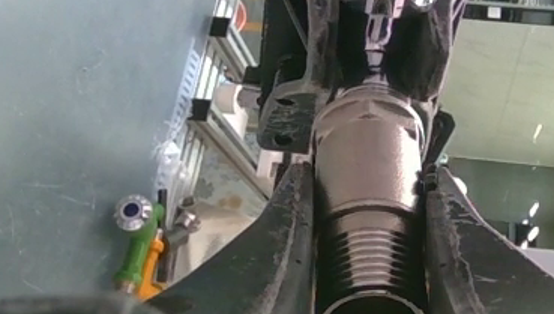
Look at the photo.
From the viewpoint of this photo, point (27, 17) is 52.5 centimeters away.
From point (227, 60) to point (72, 113) it is 36.2 centimeters.
The estimated depth of point (72, 113) from the camera is 60.2 centimeters.
Of point (240, 44) and point (296, 296), the shallower in depth is point (296, 296).
